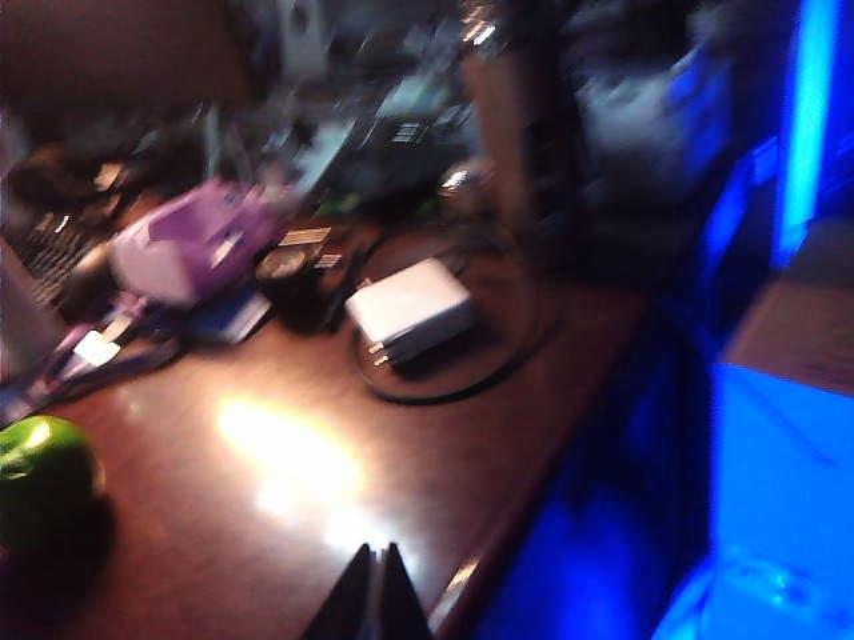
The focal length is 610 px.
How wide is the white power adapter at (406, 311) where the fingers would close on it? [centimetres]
Somewhere near 8.7 centimetres.

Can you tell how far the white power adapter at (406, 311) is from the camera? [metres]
The depth is 0.461 metres.

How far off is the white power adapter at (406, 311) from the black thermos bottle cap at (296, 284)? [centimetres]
Roughly 13.1 centimetres.

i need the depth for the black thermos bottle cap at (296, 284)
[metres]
Looks like 0.541 metres.

